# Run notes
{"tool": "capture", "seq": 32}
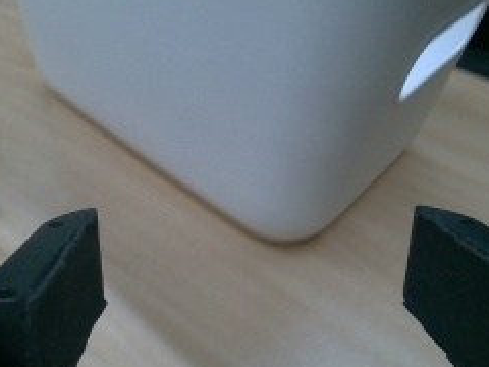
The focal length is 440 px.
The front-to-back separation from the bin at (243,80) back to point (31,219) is 54 millimeters.
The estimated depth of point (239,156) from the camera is 210 millimeters.
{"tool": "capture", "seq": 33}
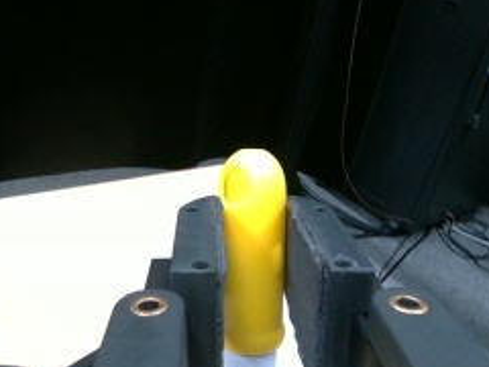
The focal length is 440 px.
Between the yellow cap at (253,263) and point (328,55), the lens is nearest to the yellow cap at (253,263).
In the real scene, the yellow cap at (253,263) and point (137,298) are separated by 34 millimeters, point to point.
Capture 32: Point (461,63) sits 1841 millimeters from the camera.
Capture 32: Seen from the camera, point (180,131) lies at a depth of 230 millimeters.
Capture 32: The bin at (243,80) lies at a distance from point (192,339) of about 117 millimeters.
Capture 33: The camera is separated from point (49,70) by 1203 millimeters.
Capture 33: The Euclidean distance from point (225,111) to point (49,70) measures 603 millimeters.
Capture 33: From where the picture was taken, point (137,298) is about 69 millimeters away.
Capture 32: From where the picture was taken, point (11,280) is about 66 millimeters away.
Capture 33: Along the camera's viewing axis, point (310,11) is 1499 millimeters out.
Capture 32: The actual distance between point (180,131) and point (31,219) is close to 96 millimeters.
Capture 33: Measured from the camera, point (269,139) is 1755 millimeters away.
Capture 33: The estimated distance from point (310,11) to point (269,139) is 487 millimeters.
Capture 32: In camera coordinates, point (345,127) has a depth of 183 millimeters.
